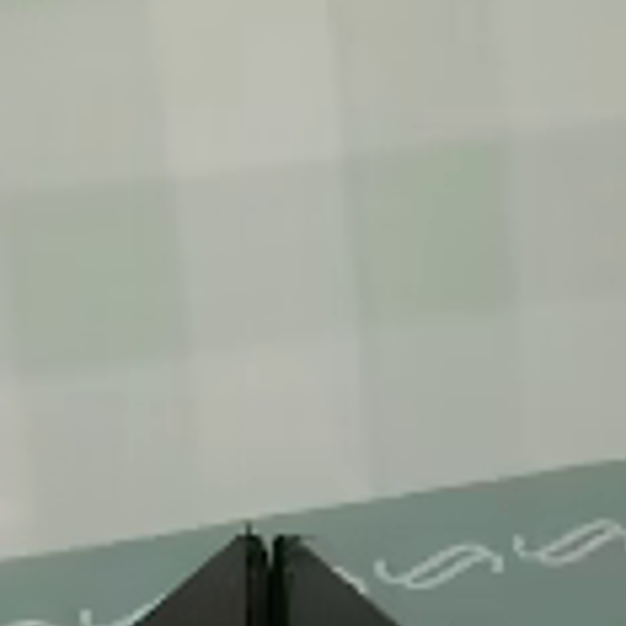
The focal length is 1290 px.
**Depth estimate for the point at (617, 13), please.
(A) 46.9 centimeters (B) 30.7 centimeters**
B

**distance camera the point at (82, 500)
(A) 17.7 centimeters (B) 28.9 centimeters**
B

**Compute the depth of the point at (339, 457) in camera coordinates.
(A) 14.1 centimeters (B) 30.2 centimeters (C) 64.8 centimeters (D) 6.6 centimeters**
B

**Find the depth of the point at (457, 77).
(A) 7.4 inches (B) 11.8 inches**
B

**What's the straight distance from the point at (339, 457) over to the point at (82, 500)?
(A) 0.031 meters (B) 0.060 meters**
B

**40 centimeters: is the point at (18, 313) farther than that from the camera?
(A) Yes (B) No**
B

